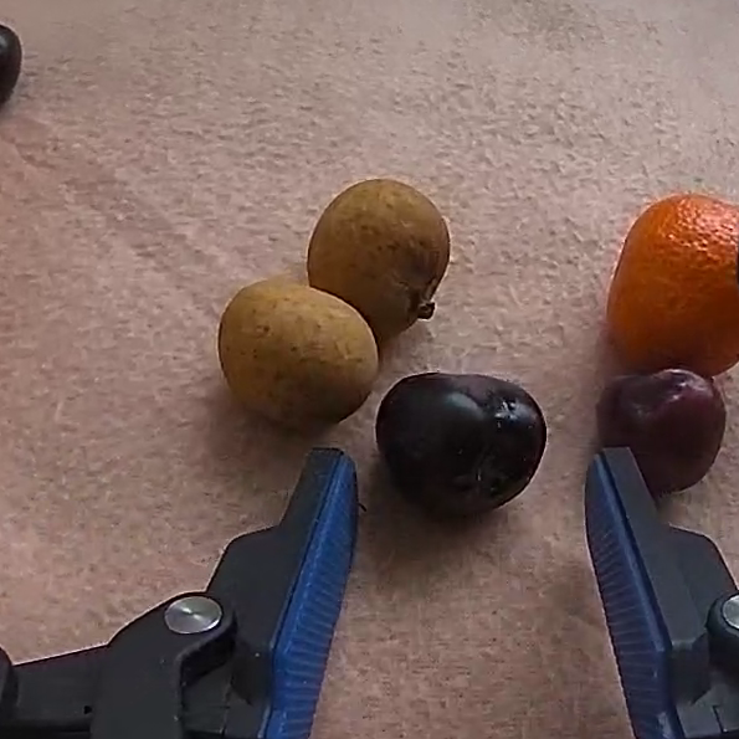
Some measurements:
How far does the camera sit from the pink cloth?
0.107 m
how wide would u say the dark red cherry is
0.024 m
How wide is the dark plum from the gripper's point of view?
0.028 m
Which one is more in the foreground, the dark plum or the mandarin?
The dark plum
